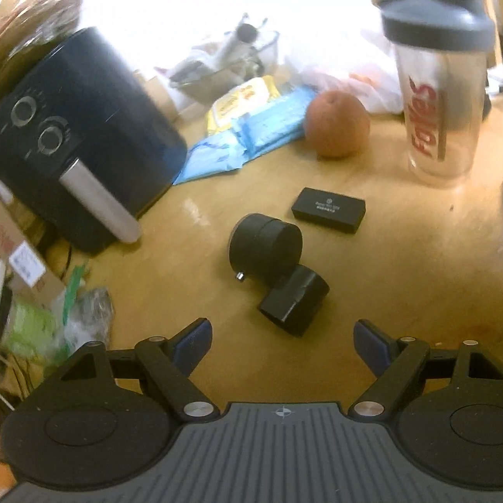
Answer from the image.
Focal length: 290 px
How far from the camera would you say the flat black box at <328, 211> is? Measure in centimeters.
approx. 26.5 cm
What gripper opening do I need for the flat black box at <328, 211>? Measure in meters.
approx. 0.034 m
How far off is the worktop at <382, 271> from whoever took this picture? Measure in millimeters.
approx. 234 mm
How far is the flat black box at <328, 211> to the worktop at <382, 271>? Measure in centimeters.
approx. 7.6 cm
